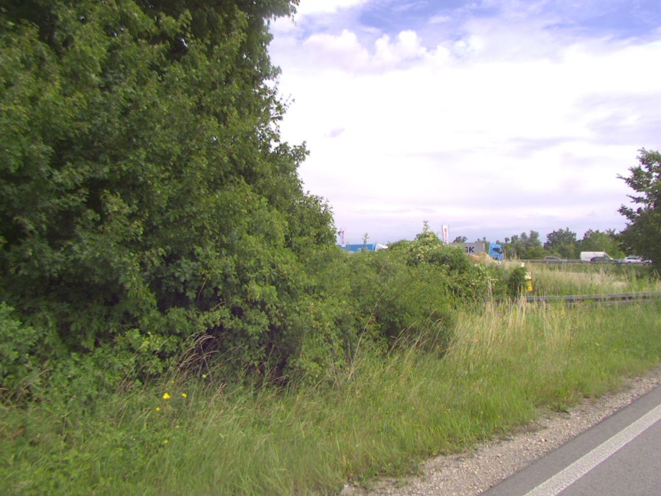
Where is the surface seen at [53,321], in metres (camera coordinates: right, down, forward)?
(-2.61, 0.67, 4.56)

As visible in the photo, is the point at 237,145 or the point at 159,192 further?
the point at 237,145

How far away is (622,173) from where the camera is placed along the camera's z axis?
29281 mm

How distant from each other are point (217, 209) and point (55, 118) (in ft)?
5.37

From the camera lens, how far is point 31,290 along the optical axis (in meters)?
4.83

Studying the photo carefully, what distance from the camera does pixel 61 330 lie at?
5.03 metres

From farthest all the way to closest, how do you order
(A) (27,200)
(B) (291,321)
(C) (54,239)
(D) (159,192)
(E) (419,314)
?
(E) (419,314) > (B) (291,321) > (C) (54,239) > (D) (159,192) > (A) (27,200)

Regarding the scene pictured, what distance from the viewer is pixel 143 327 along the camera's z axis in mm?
5240

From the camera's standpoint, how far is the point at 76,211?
473cm

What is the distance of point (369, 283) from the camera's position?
8.62 meters

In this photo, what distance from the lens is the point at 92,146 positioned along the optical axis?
15.1 feet

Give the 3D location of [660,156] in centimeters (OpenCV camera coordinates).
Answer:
(1826, -486, 2772)

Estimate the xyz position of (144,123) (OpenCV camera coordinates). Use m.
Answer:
(-1.73, -1.11, 4.54)

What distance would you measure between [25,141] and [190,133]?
1904 millimetres

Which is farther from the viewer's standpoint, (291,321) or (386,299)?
(386,299)

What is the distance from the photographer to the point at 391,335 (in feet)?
26.3

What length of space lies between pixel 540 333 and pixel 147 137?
7880mm

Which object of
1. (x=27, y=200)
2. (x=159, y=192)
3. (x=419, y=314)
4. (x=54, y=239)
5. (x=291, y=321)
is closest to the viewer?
(x=27, y=200)

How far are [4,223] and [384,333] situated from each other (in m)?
5.30

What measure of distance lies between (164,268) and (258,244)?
1.17 m

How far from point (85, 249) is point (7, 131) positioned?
41.1 inches

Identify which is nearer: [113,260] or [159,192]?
[113,260]

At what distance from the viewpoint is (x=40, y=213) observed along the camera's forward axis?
4.31 metres
